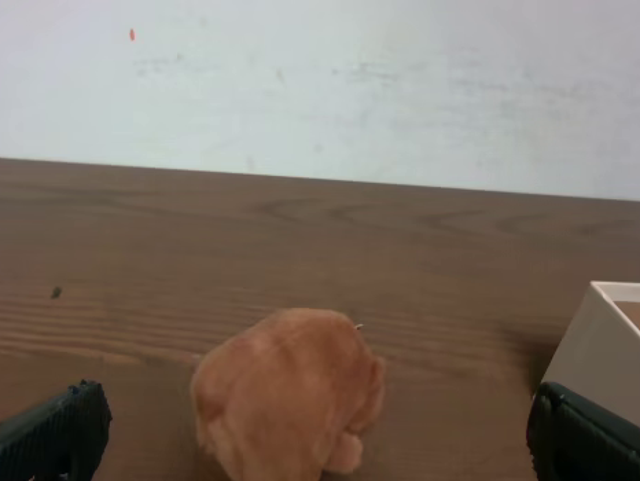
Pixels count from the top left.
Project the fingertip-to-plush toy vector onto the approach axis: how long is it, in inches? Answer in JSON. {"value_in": 3.6}
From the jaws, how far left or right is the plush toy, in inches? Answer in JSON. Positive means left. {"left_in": 0.4}
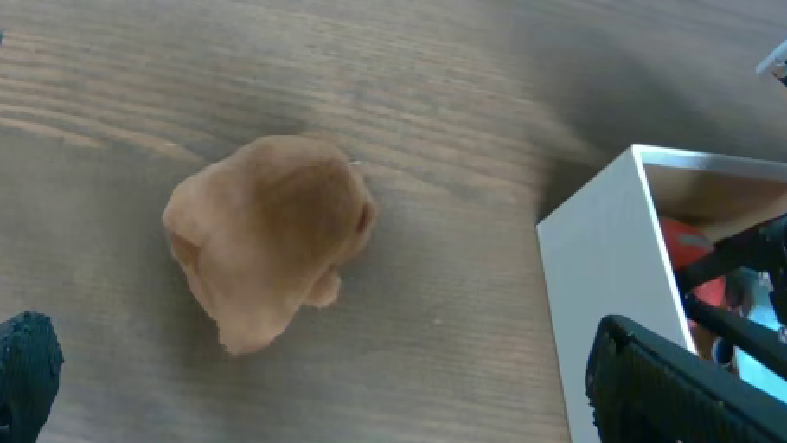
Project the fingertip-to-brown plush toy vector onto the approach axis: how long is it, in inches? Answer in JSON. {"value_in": 5.7}
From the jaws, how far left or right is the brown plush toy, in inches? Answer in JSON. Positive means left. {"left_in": 0.8}
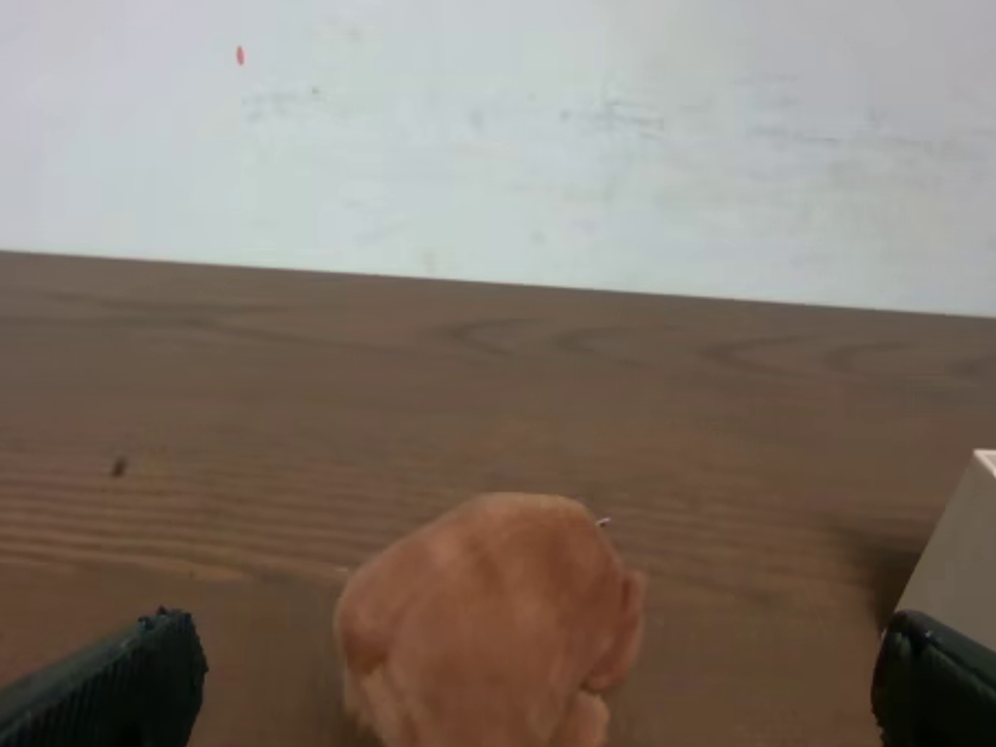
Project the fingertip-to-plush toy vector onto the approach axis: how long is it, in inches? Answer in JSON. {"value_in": 3.6}
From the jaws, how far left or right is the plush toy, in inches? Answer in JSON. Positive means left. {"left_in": 0.4}
